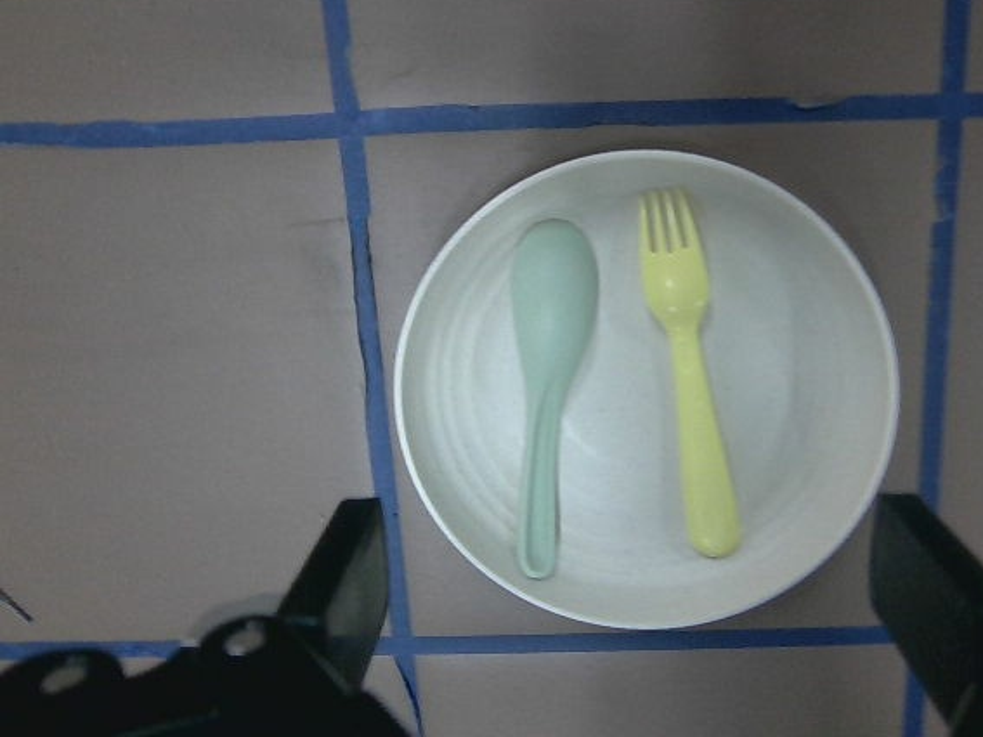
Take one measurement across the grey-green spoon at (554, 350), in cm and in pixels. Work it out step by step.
Physical size: about 15.0 cm
Endpoints: (554, 221), (554, 566)
Apparent size = 566 - 221 = 345 px
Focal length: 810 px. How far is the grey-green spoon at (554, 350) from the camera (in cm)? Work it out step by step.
Distance = focal length * physical size / apparent size = 810 * 15.0 / 345 = 35.2 cm
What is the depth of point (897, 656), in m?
0.38
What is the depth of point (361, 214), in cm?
32.7
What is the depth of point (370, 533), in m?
0.13
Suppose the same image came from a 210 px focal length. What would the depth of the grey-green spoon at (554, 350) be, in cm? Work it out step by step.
Distance = focal length * physical size / apparent size = 210 * 15.0 / 345 = 9.1 cm
